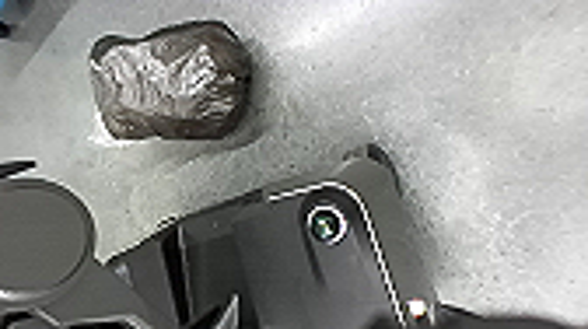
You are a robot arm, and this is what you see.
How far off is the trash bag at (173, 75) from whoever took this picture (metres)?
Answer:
0.647m
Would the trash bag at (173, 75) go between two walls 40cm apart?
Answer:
yes
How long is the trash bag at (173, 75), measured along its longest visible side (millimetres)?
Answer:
331mm
